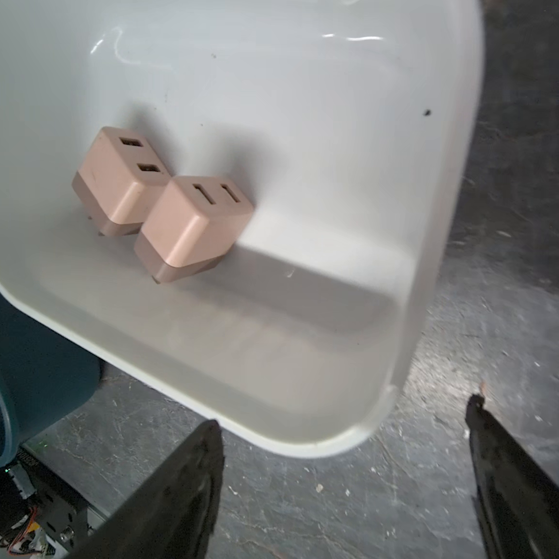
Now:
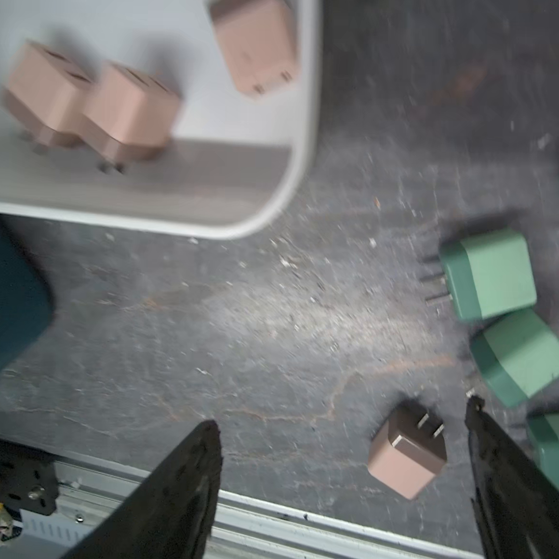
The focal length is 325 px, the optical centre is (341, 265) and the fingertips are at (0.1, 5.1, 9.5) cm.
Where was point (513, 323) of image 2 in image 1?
out of view
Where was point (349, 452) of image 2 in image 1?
out of view
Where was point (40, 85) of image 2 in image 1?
[108, 176]
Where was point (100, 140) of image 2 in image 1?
[153, 256]
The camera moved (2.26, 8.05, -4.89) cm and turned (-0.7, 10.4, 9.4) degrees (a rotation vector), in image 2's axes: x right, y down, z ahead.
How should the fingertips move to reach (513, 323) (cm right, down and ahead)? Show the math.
In image 1: out of view, so can't triangulate
Depth by eye ~ 20.2 cm
Right of the camera ~ 10.7 cm
Down from the camera ~ 3.4 cm
Offset = (right, down, depth) - fingertips = (10.7, 3.4, 20.2) - (0.1, 5.1, 9.5) = (10.6, -1.7, 10.7) cm
Would closing now pinch that exact spot? no
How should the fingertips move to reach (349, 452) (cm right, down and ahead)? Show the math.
In image 1: out of view, so can't triangulate
Depth by eye ~ 26.4 cm
Right of the camera ~ 0.6 cm
Down from the camera ~ 14.2 cm
Offset = (right, down, depth) - fingertips = (0.6, 14.2, 26.4) - (0.1, 5.1, 9.5) = (0.5, 9.1, 16.9) cm
Would closing now pinch that exact spot? no
